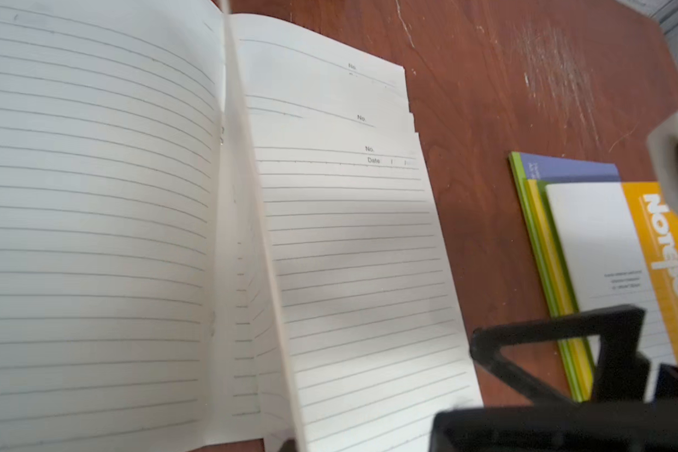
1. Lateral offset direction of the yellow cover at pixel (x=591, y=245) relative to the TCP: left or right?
right
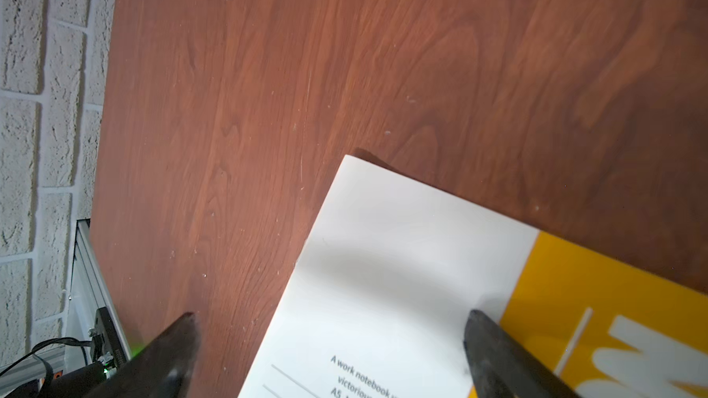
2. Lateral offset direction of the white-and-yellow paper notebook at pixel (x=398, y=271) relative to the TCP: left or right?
right
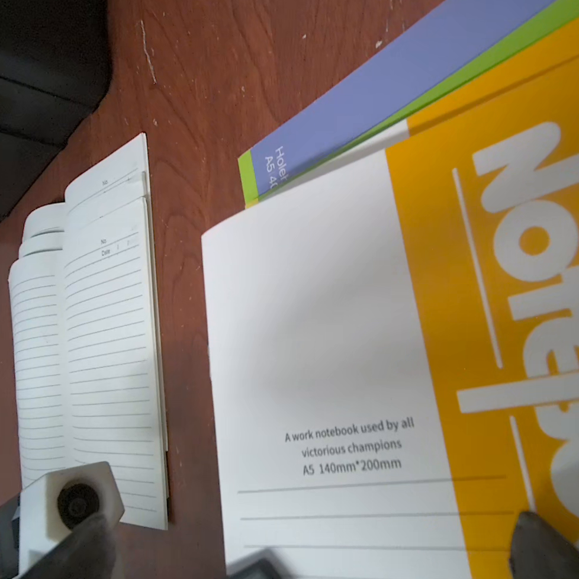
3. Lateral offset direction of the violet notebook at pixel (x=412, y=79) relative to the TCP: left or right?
right
